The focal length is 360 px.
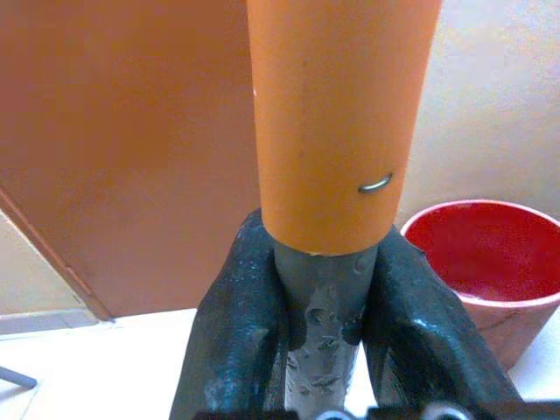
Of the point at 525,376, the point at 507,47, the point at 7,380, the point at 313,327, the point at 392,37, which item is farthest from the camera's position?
the point at 7,380

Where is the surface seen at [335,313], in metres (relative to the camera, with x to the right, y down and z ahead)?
(0.010, 0.020, 0.069)

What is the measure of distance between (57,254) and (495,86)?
102.2cm

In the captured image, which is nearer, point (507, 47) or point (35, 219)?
point (507, 47)

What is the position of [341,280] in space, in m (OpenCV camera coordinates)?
(0.010, 0.012, 0.063)

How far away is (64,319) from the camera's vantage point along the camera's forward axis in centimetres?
99.5

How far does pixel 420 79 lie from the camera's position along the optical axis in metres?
0.057

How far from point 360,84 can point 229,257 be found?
0.133 feet

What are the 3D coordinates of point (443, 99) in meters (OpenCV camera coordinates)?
(0.277, -0.195, 0.619)

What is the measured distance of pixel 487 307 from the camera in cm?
55.8

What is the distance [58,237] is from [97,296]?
0.200 m

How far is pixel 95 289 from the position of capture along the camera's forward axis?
3.109 feet

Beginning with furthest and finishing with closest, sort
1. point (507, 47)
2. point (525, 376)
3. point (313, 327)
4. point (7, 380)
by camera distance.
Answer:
1. point (7, 380)
2. point (525, 376)
3. point (507, 47)
4. point (313, 327)

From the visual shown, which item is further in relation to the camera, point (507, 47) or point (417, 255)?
point (507, 47)

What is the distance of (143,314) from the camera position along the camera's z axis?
3.280 feet

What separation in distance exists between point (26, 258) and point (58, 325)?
234 mm

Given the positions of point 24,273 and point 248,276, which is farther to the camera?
point 24,273

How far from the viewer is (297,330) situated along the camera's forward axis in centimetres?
7.4

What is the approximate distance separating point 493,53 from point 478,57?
23 mm

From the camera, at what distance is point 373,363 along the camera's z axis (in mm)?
71

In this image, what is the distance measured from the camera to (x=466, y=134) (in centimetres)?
65.7

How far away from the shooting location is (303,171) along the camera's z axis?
0.180ft

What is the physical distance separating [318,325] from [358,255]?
0.063ft
